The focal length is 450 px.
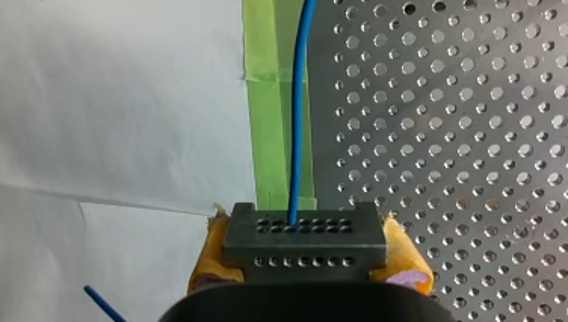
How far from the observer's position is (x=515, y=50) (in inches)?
12.16

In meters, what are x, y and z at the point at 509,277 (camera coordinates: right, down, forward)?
(0.170, 0.087, 0.336)

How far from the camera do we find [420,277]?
0.11 metres

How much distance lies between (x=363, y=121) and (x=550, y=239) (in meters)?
0.16

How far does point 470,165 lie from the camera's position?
0.33 metres

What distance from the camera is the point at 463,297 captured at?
35.0 centimetres

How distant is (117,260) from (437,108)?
330mm

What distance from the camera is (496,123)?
0.32 meters

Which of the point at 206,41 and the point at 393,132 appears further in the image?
the point at 206,41

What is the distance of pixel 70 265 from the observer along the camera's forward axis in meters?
0.47

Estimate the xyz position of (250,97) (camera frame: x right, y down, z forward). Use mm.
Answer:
(-27, -51, 368)

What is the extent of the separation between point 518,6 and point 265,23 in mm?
177

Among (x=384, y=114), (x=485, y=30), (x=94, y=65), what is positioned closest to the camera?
(x=485, y=30)

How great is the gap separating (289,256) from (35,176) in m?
0.43

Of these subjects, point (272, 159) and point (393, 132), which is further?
point (272, 159)

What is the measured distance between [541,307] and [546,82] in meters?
0.17

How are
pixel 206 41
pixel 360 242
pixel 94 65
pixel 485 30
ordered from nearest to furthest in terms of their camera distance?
pixel 360 242 < pixel 485 30 < pixel 206 41 < pixel 94 65

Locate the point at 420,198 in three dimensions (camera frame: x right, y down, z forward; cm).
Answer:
(10.4, 2.9, 34.4)

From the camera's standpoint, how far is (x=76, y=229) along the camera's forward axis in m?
0.46

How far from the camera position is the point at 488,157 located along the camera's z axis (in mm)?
324

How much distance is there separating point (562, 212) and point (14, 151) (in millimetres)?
492

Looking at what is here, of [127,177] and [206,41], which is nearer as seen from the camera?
[206,41]

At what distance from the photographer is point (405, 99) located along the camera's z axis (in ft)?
1.10
